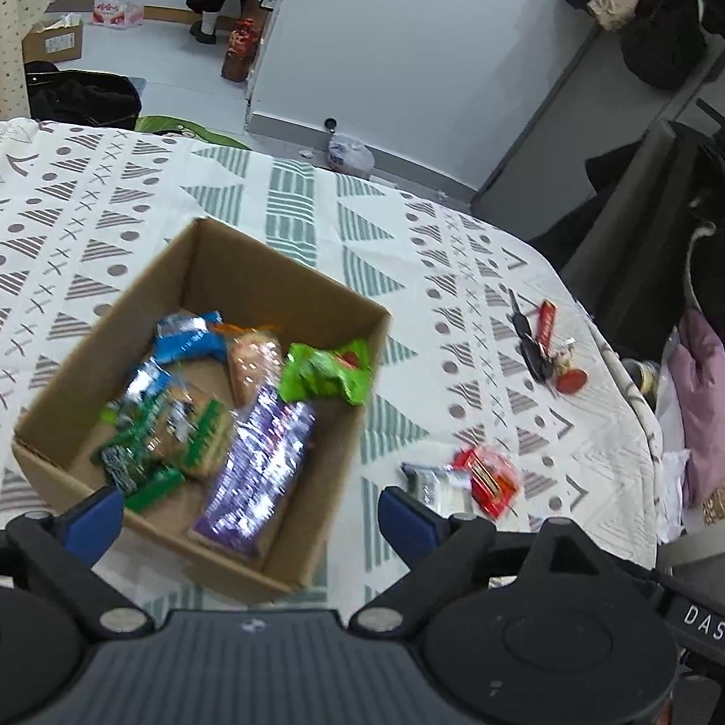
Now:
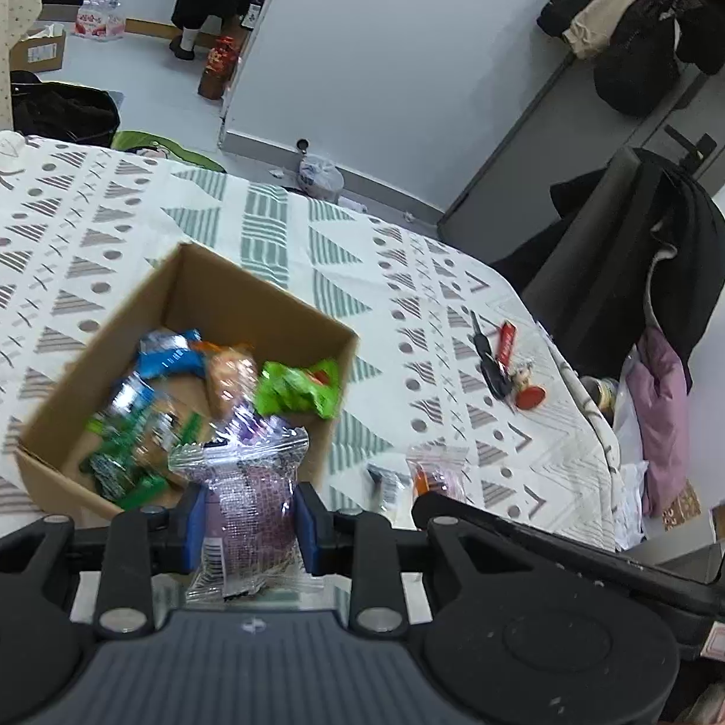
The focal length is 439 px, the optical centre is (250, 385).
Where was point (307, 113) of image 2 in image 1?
[333, 91]
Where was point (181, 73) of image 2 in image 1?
[203, 56]
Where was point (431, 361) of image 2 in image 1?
[469, 343]
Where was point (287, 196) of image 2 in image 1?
[314, 171]
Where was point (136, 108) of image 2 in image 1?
[159, 93]
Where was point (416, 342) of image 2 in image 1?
[453, 322]
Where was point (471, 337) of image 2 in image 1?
[510, 317]
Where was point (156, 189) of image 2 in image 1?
[175, 168]
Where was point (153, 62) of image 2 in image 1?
[174, 46]
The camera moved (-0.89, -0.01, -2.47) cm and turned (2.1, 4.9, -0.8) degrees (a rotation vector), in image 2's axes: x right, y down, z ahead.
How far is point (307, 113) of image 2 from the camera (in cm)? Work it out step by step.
Match in image 1: (333, 91)
Lens distortion: too large to triangulate
Depth by eye ≈ 132.0 cm
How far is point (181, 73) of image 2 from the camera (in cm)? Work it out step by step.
Match in image 1: (203, 56)
Lens distortion: too large to triangulate
Depth by eye ≈ 168.9 cm
